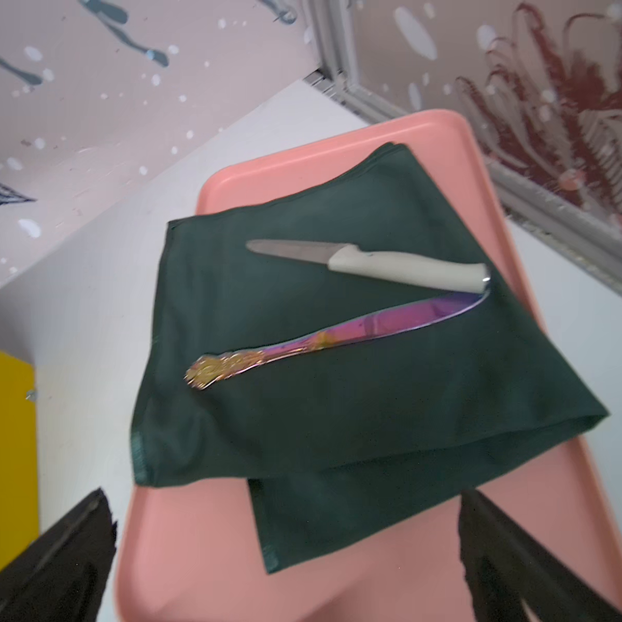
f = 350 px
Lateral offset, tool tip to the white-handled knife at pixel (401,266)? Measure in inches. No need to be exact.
3 in right.
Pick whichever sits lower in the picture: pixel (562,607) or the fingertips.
Pixel (562,607).
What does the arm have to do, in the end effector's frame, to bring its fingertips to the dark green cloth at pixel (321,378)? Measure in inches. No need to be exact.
1 in right; 2 in down; 5 in forward.
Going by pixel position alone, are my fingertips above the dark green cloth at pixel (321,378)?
No.
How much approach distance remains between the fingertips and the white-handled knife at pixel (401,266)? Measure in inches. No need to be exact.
About 7 in.
